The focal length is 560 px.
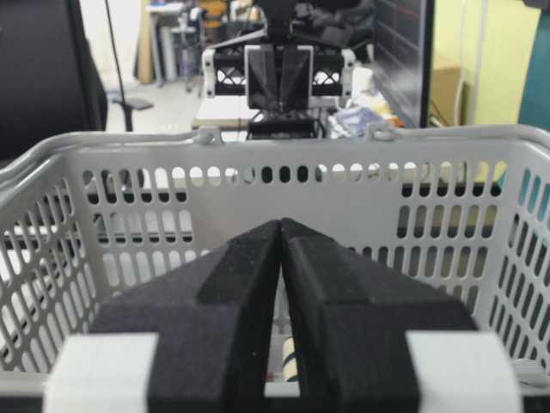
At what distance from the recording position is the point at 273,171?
416mm

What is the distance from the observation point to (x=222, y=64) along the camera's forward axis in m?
0.54

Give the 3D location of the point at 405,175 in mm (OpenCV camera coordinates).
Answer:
(96, -28, 402)

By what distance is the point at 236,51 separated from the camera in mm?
537

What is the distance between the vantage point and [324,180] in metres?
0.41

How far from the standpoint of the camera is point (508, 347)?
1.280 ft

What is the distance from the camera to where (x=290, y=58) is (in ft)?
1.67

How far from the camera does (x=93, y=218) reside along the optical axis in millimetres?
428

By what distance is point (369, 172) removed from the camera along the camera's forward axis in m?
0.40

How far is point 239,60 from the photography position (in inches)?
21.02
